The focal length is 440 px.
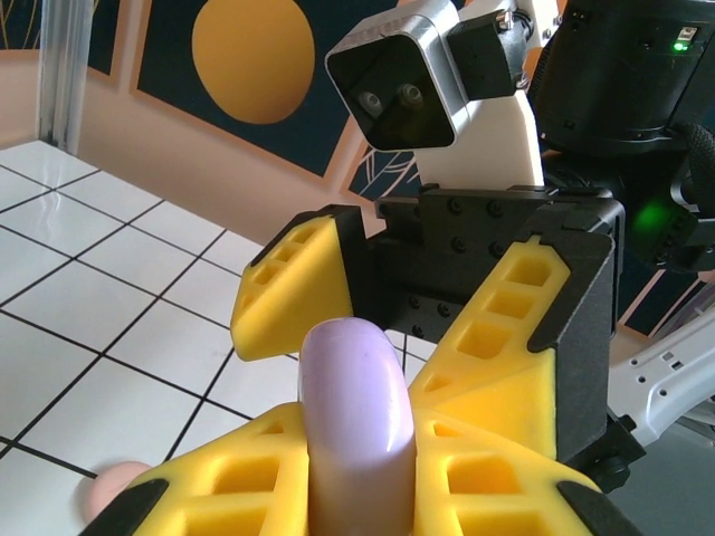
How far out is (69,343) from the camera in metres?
0.40

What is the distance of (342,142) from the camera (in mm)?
649

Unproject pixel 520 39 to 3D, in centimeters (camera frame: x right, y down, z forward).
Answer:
(5.2, -7.3, 13.9)

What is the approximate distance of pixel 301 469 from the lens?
0.222 ft

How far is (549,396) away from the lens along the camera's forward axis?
98 mm

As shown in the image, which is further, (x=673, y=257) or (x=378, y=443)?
(x=673, y=257)

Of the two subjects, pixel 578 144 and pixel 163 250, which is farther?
pixel 163 250

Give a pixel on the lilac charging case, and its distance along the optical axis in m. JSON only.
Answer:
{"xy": [352, 424], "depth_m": 0.073}

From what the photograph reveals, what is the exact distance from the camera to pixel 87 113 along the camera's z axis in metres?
0.68

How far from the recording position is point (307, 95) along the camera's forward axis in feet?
2.05

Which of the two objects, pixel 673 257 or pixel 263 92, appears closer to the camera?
pixel 673 257

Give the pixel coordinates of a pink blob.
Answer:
[113,491]

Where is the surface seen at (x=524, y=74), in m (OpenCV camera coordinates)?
(0.054, -0.063, 0.141)

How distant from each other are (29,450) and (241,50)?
0.53 metres

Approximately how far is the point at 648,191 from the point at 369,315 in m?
0.15

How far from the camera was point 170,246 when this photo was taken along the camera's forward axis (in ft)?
1.85

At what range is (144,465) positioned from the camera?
321 millimetres

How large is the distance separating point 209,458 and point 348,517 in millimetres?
24

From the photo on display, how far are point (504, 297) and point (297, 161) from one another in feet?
1.96
